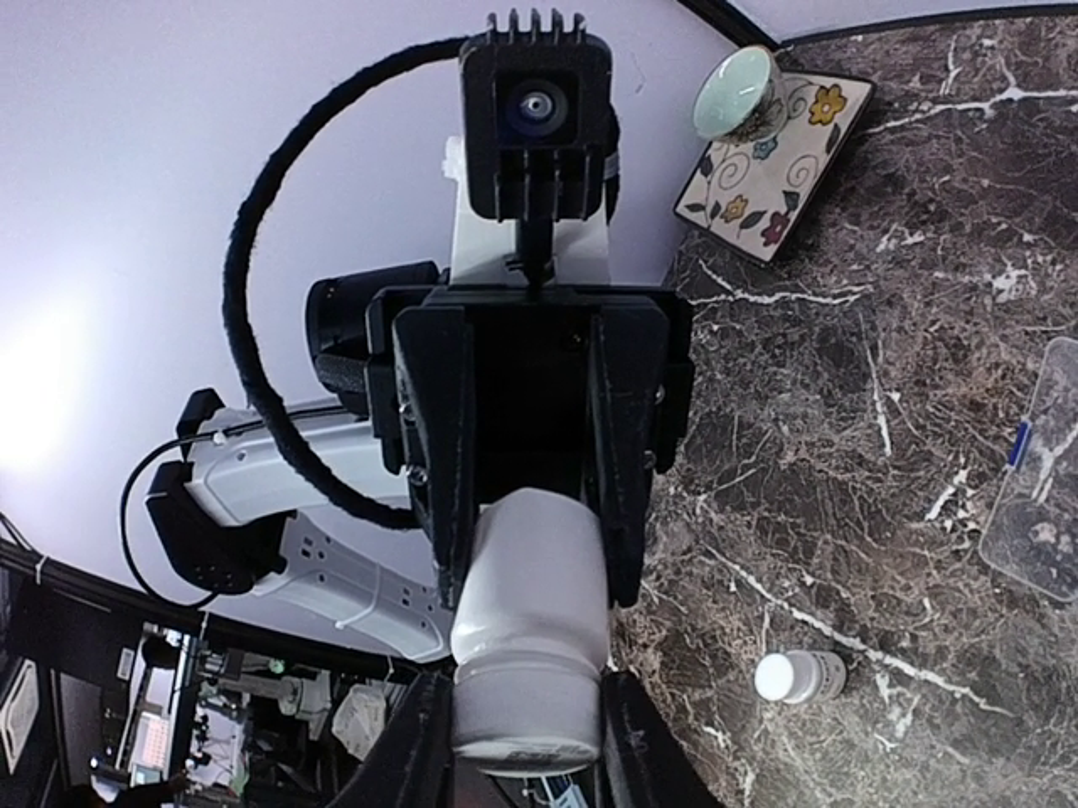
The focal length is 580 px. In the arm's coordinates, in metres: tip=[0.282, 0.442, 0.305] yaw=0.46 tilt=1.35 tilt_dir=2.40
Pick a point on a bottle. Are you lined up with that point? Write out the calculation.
Bottle: at (795, 677)
Going straight down, the gripper lands at: (996, 687)
Gap right in the picture ≈ -0.096 m
Gap up in the picture ≈ 0.041 m
Picture right, in the arm's axes = (cos(yaw), sin(yaw)) = (cos(0.46), sin(0.46)) = (0.896, 0.444)
Picture up, in the arm's axes = (-sin(yaw), cos(yaw)) = (-0.444, 0.896)
Move = gap right × picture right + gap up × picture up = -0.096 × (0.896, 0.444) + 0.041 × (-0.444, 0.896) = (-0.104, -0.006) m
Target = tip + move = (0.282, 0.442) + (-0.104, -0.006) = (0.178, 0.436) m
Length of the move = √((-0.104)² + (-0.006)²) = 0.104 m
Lined up (within 0.02 m)? 0.104 ≥ 0.02, so no
